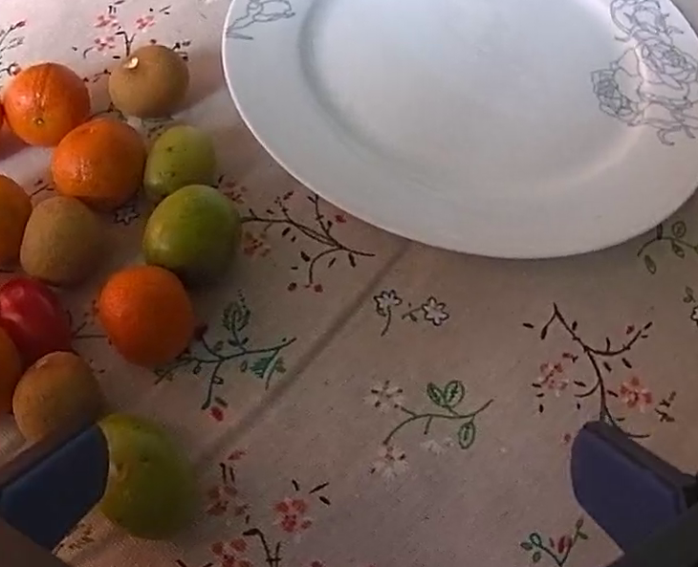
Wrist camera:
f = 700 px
Q1. Which is farther from the spot the photo was taken from, the spot at pixel [452, 120] or the spot at pixel [207, 557]?
(A) the spot at pixel [452, 120]
(B) the spot at pixel [207, 557]
A1. A

Q2. what is distance of the spot at pixel [578, 200] to the camera
(A) 683 mm
(B) 143 mm
(C) 241 mm
(D) 406 mm
A2. C

Q3. How far is the spot at pixel [536, 520] from the spot at pixel [578, 200]?
(A) 724 mm
(B) 388 mm
(C) 208 mm
(D) 112 mm
A3. D

Q4. Depth reading at the spot at pixel [344, 132]?
(A) 468 mm
(B) 1609 mm
(C) 868 mm
(D) 253 mm
A4. D

Q5. What's the range from the camera to the spot at pixel [309, 112]?
(A) 254 mm
(B) 2204 mm
(C) 1072 mm
(D) 521 mm
A5. A

Q6. distance from the spot at pixel [207, 557] to the spot at pixel [309, 112]?
(A) 88 mm
(B) 157 mm
A6. B

